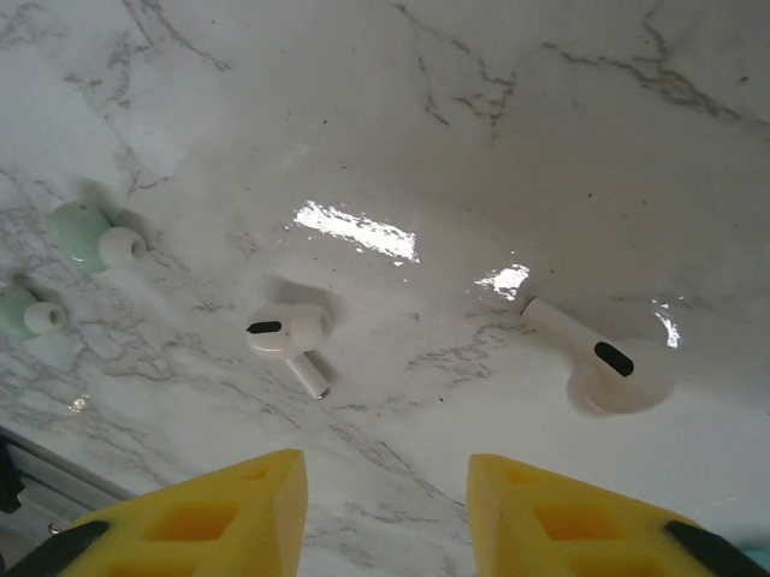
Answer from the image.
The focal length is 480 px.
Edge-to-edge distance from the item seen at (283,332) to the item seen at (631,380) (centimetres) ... 5.0
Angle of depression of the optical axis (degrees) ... 54
